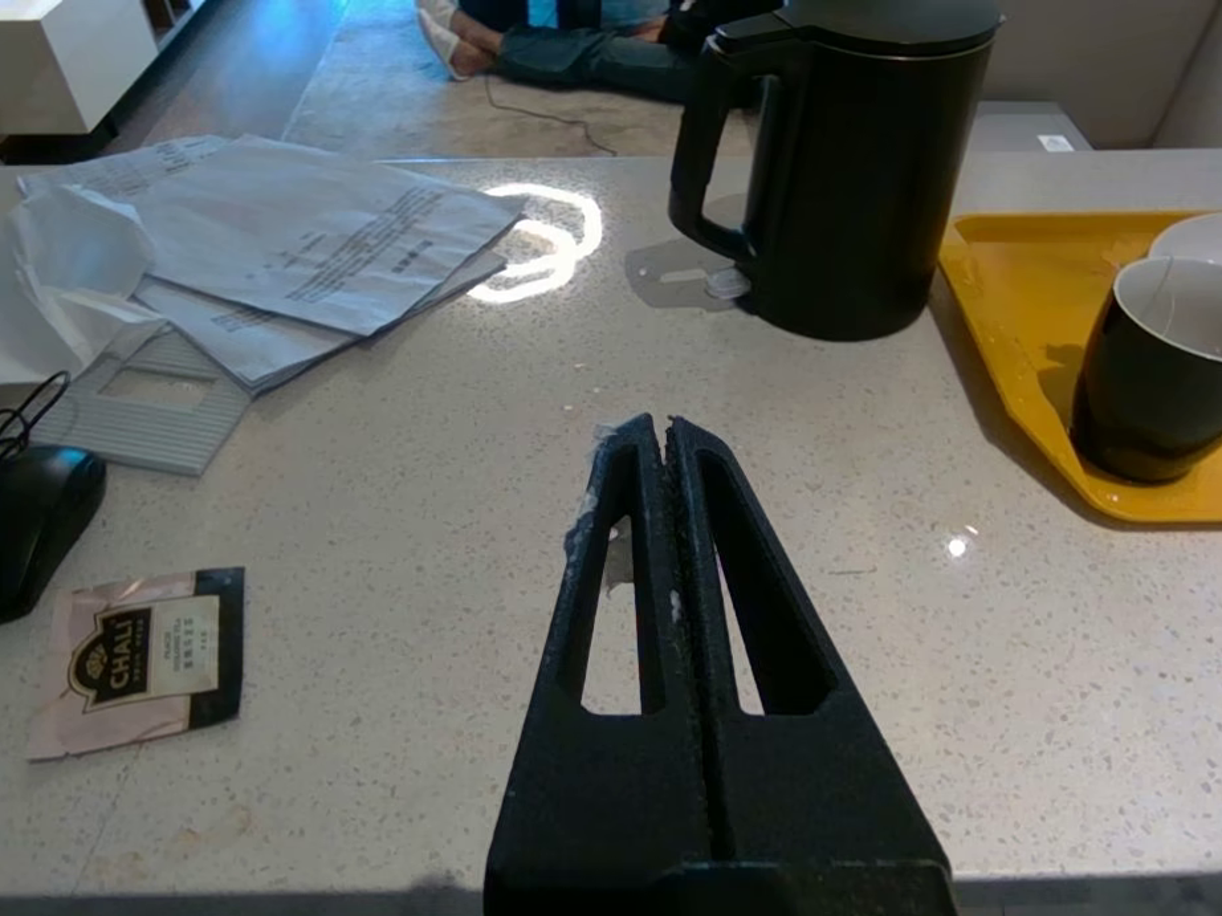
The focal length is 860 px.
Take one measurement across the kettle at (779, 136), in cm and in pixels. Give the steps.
True size ≈ 16.9 cm
Endpoints: (684, 111), (954, 183)
Size in pixels = sqrt((954 - 684)^2 + (183 - 111)^2) = 279 px
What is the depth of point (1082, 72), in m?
2.010
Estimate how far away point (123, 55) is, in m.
2.545
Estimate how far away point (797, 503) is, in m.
0.472
